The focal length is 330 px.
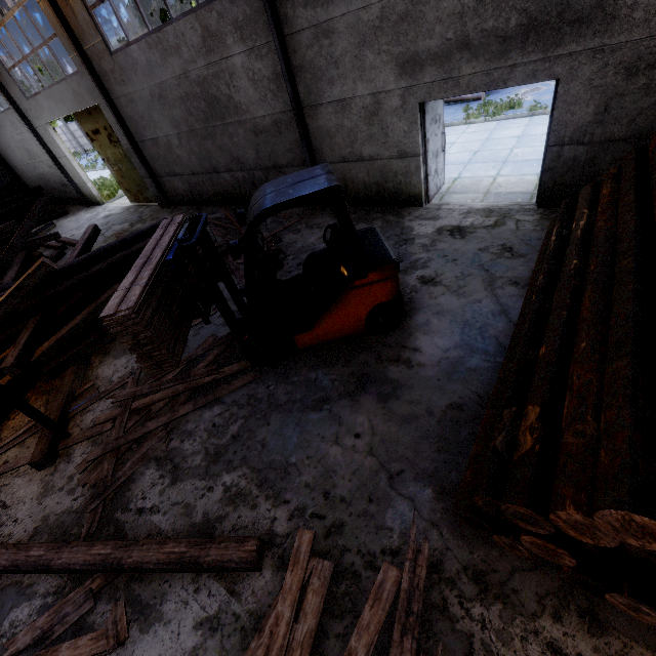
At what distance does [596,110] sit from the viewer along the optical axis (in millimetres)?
5359

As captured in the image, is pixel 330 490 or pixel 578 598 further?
pixel 330 490

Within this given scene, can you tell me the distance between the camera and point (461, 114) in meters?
13.6

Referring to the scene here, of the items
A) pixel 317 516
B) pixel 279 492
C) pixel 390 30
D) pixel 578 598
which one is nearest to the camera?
pixel 578 598

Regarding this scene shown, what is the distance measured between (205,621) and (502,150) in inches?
479

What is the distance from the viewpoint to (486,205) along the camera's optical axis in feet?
24.1

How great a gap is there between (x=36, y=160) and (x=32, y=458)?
21.0m

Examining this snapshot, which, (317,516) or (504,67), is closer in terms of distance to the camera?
(317,516)

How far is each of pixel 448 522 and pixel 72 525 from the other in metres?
4.48

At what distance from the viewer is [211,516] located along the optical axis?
3.73 m

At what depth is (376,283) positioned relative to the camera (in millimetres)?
4508

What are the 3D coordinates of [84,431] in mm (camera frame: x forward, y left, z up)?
(5254, 3899, -1650)

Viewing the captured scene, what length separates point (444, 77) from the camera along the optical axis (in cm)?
612

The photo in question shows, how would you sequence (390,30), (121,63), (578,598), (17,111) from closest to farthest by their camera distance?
(578,598)
(390,30)
(121,63)
(17,111)

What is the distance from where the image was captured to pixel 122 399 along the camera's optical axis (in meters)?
5.38

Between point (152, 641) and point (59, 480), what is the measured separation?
9.26ft

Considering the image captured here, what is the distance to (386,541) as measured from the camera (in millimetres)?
3127

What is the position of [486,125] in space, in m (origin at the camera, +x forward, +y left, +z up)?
(11.76, -5.68, 7.26)

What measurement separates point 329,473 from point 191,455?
1964 mm

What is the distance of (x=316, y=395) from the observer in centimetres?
462

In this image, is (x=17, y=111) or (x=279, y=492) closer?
(x=279, y=492)

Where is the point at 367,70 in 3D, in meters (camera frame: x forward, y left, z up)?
(6.71, -0.81, 5.27)

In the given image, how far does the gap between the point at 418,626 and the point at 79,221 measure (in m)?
20.1
